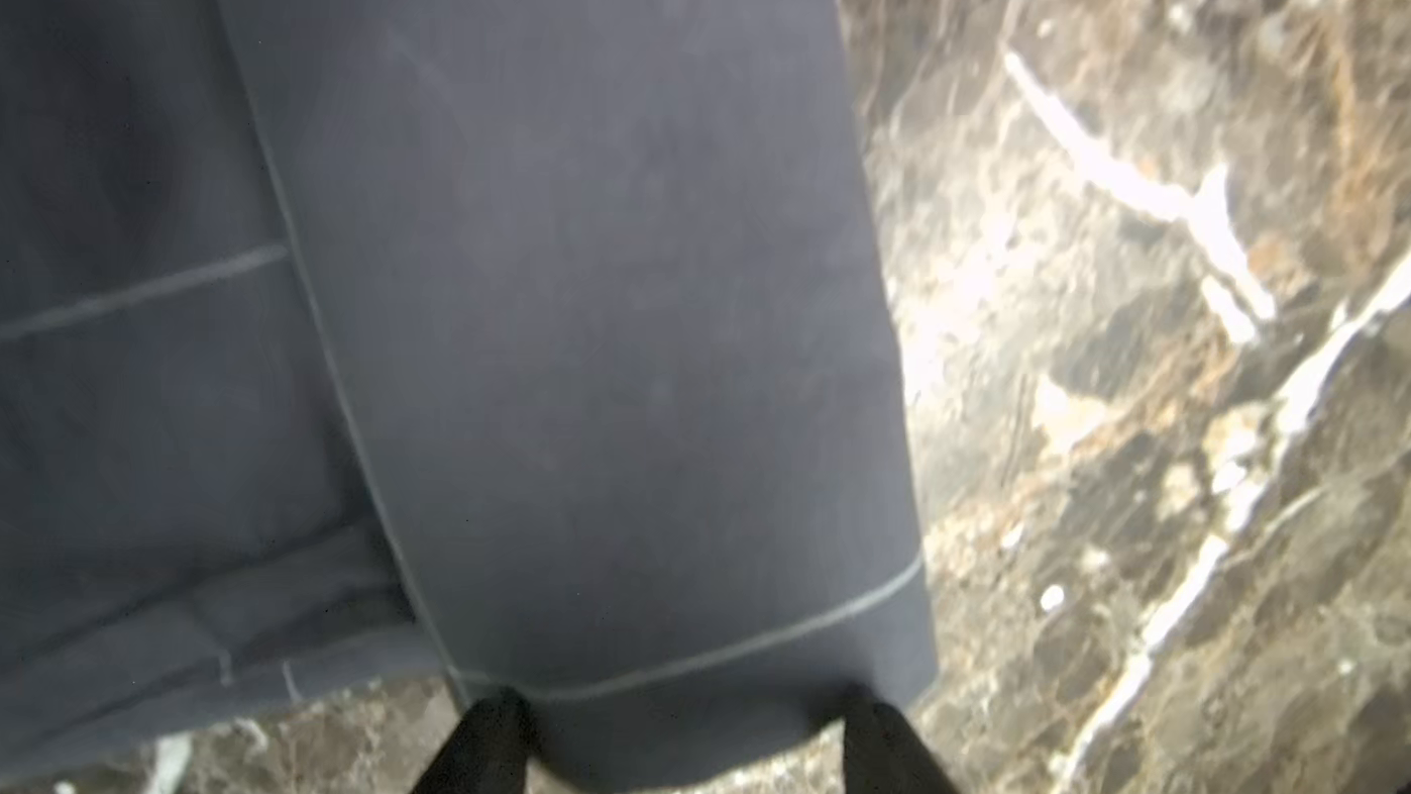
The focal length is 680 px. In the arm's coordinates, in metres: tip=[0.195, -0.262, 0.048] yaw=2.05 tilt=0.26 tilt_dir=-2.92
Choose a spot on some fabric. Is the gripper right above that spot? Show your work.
Fabric: pixel (317, 329)
Going straight down, the gripper lands at: (687, 589)
Offset right in the image ≈ -0.053 m
Offset up in the image ≈ 0.052 m
Image right, in the arm's axes = (cos(yaw), sin(yaw)) = (cos(2.05), sin(2.05)) = (-0.461, 0.887)
Image up, in the arm's axes = (-sin(yaw), cos(yaw)) = (-0.887, -0.461)
Move = offset right · image right + offset up · image up = -0.053 · (-0.461, 0.887) + 0.052 · (-0.887, -0.461) = (-0.022, -0.071) m
Target = tip + move = (0.195, -0.262) + (-0.022, -0.071) = (0.173, -0.333) m
Distance to move = √((-0.022)² + (-0.071)²) = 0.074 m
Lined up (within 0.02 m)? 0.074 ≥ 0.02, so no
